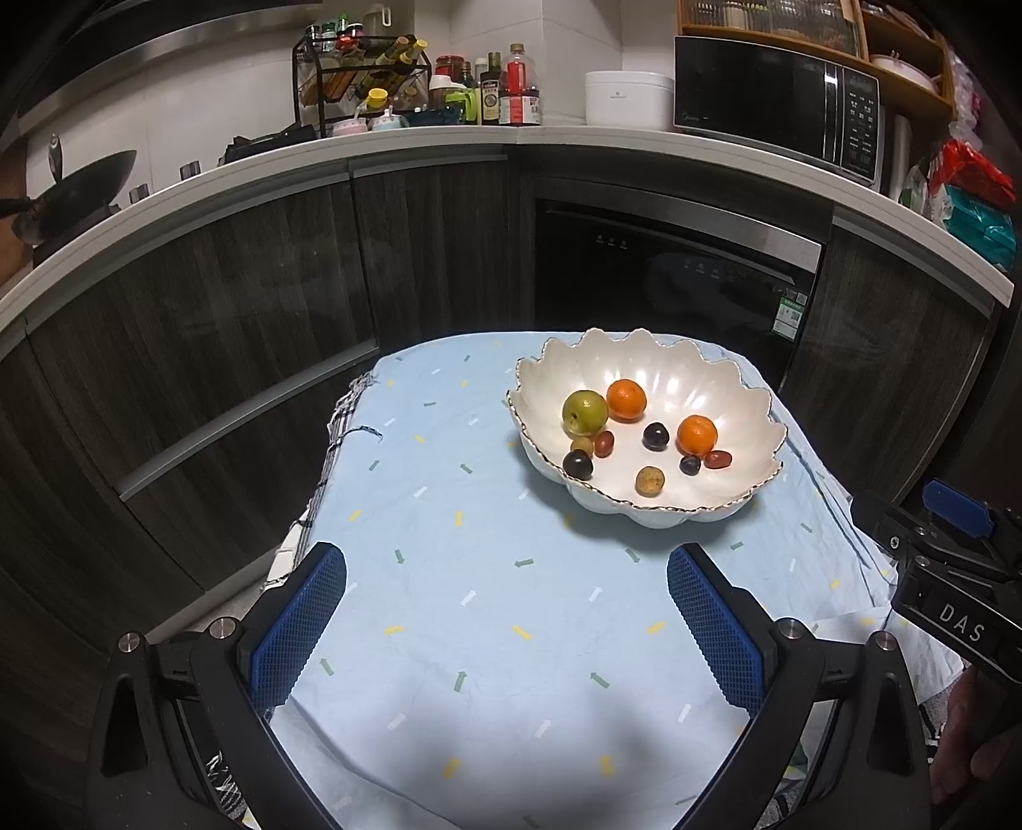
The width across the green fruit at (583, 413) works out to 4.7 centimetres.
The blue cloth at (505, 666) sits 23.5 centimetres from the camera.
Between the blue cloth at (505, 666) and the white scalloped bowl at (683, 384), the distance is 36.8 centimetres.
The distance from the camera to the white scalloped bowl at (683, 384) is 43.8 centimetres.
